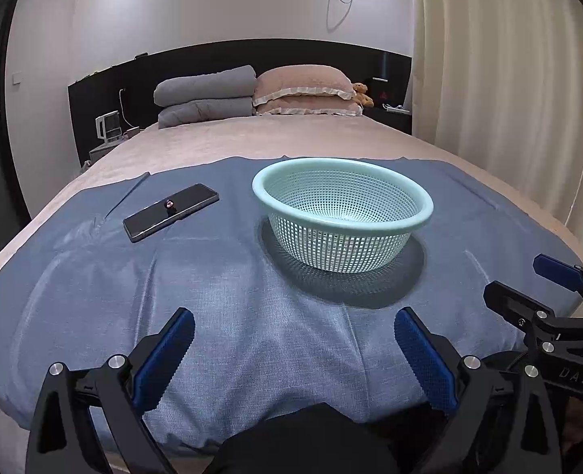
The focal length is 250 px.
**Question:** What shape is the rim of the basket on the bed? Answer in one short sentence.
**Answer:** The basket's rim is a rounded oval.

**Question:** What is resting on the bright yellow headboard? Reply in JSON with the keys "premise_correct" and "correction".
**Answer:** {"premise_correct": false, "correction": "The headboard is black, not bright yellow."}

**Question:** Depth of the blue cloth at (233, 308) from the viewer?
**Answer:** 22.1 centimeters

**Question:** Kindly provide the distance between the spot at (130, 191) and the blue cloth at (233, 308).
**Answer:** 40.8 centimeters

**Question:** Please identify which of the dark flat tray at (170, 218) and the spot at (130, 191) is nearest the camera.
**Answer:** the dark flat tray

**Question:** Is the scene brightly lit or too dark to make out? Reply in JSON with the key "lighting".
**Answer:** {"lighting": "brightly lit"}

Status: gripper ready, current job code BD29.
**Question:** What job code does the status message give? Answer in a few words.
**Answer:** Job code BD29.

